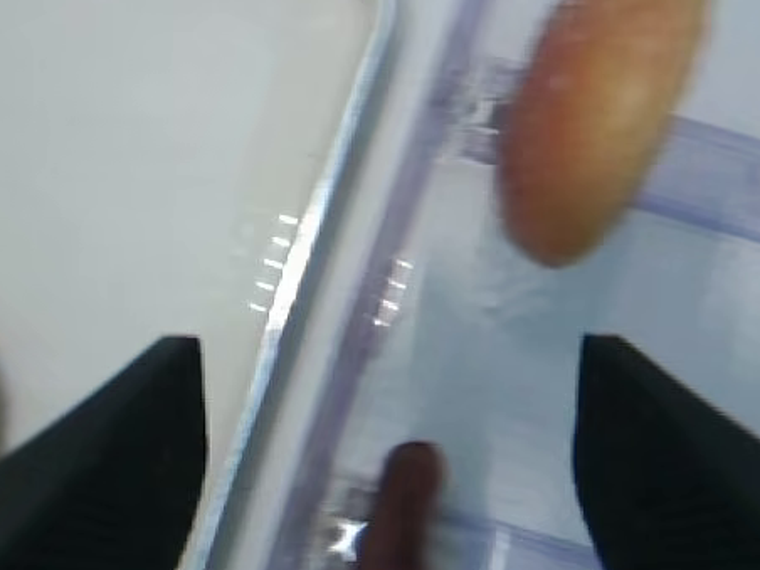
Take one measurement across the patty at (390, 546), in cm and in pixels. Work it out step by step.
Real size ≈ 2.3 cm
Edges: (358, 541), (429, 554)
Apparent size = √((429 − 358)² + (554 − 541)²) = 72 px
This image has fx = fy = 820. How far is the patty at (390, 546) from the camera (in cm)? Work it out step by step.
Distance from the camera = focal length × real size / apparent size = 820 × 2.3 / 72 = 26.2 cm
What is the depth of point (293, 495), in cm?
26.9
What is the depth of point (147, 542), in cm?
9.6
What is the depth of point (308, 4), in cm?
26.8
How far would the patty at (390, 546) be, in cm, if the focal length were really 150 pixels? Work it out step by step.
Distance from the camera = focal length × real size / apparent size = 150 × 2.3 / 72 = 4.8 cm
